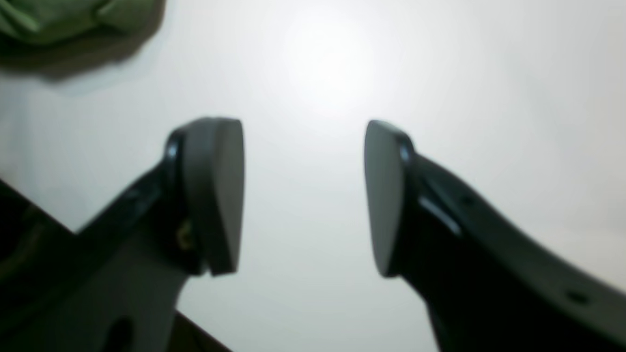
[request] What is the distance between the spot at (204, 71) and the spot at (555, 72), measured point to point in cm? No need to be exact.
[reply] 25
[request] Please tell me the depth of the spot at (204, 71) as seen from the camera. [cm] No need to be exact.
[reply] 29
[request] Distance of the spot at (262, 213) relative to the spot at (538, 11) in cm? No need to be exact.
[reply] 24
